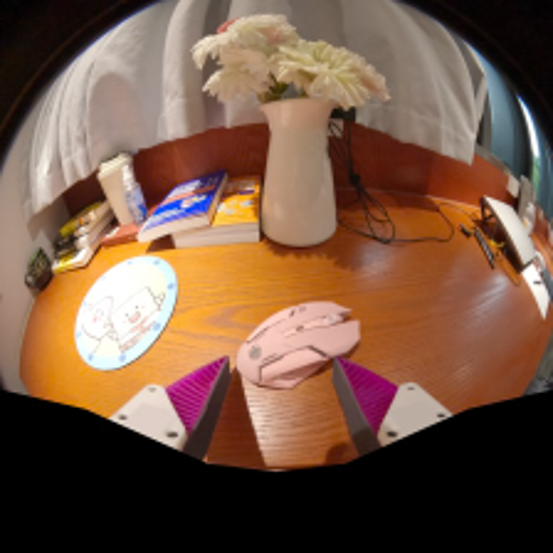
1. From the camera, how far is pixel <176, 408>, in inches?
about 3.3 in
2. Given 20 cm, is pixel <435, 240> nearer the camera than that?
nope
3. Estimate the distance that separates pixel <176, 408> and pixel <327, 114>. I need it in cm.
about 31.7 cm
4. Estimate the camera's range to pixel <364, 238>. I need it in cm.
about 34.3 cm
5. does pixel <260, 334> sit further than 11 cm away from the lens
yep
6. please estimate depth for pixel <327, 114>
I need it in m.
about 0.209 m
